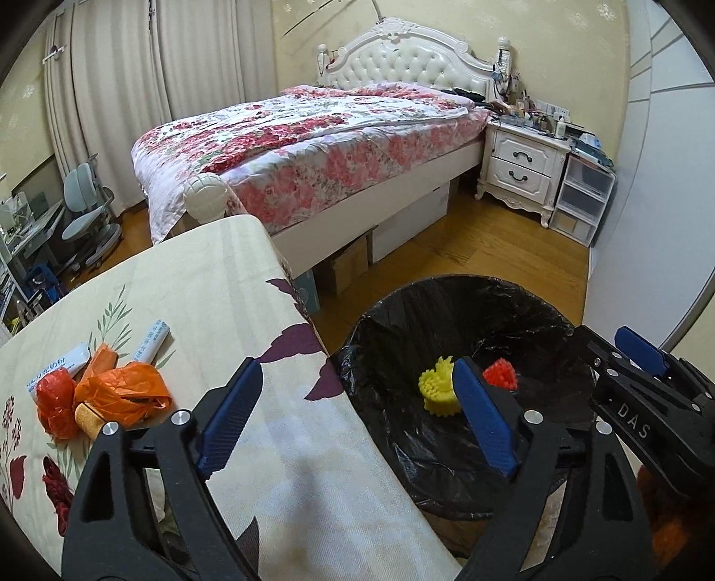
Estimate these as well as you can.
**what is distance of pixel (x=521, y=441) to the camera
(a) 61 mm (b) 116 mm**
a

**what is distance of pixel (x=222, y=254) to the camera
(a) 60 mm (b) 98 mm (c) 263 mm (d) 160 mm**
c

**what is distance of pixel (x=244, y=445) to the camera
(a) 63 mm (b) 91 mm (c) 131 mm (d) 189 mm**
c

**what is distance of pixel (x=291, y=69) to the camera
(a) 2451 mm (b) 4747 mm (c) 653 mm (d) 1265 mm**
a

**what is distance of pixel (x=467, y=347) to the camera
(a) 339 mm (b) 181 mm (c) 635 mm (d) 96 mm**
a

